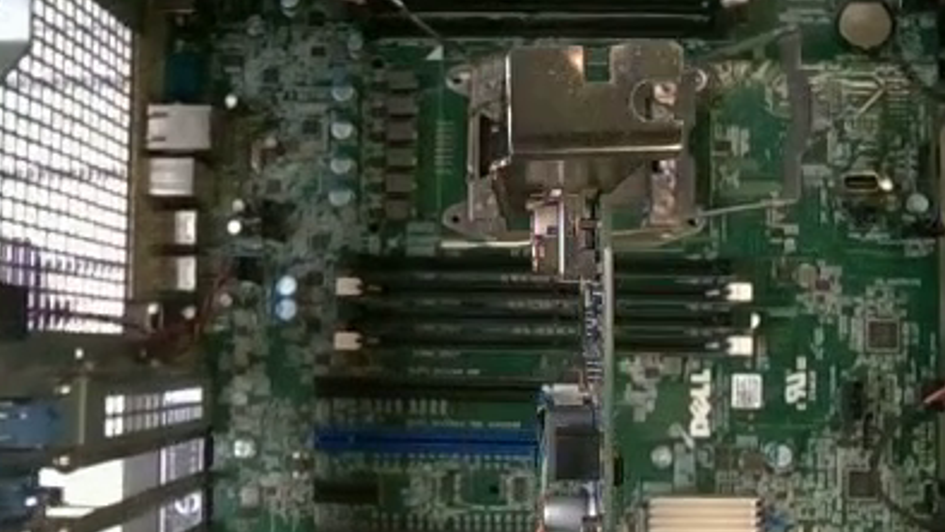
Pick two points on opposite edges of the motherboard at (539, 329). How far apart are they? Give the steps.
True span ~ 28.7 cm
Endpoints: (210, 336), (936, 321)
Span in pixels = sqrt((936 - 210)**2 + (336 - 321)**2) = 726 px
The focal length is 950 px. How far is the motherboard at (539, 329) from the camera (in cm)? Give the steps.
Distance from the camera = focal length * true span / span in pixels = 950 * 28.7 / 726 = 37.6 cm
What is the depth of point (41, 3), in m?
0.254
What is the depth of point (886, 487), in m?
0.365
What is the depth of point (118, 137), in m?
0.326
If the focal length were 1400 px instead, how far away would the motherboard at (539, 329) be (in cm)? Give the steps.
Distance from the camera = focal length * true span / span in pixels = 1400 * 28.7 / 726 = 55.3 cm
